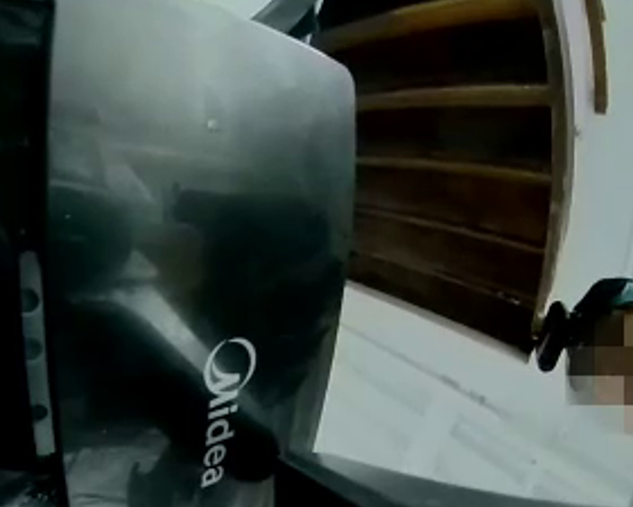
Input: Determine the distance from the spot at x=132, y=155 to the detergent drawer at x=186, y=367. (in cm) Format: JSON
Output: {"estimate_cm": 4.7}
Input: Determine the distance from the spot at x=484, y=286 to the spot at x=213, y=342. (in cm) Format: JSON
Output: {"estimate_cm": 170.4}
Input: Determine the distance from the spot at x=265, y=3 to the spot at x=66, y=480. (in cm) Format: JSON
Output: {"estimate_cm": 42.0}
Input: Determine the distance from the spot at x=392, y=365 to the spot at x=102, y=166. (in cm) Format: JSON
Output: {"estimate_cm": 198.7}
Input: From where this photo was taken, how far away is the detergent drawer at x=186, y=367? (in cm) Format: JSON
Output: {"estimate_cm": 6.9}
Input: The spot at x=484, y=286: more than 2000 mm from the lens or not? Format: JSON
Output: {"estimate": false}
